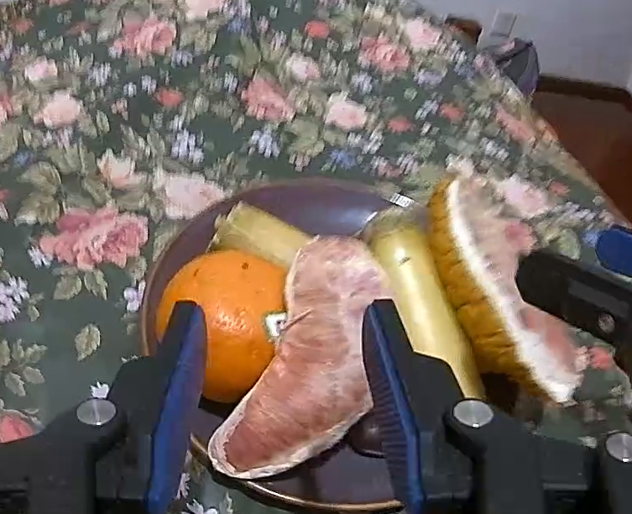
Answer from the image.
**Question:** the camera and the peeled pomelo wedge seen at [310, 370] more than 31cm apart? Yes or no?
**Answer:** No

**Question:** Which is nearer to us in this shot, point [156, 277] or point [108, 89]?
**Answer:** Between point [156, 277] and point [108, 89], the one that comes first in depth is point [156, 277].

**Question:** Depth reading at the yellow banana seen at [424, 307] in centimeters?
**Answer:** Measured from the camera, the yellow banana seen at [424, 307] is 21cm away.

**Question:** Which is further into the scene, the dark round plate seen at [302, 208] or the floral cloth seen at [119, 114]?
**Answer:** In this photo, of the dark round plate seen at [302, 208] and the floral cloth seen at [119, 114], the more distant one is the floral cloth.

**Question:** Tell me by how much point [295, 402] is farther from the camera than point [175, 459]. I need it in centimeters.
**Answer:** The camera's distance to point [295, 402] is greater than its distance to point [175, 459] by 10cm.

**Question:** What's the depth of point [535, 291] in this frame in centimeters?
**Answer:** From where the picture was taken, point [535, 291] is about 16cm away.

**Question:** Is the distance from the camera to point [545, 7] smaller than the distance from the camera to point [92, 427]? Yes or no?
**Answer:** No

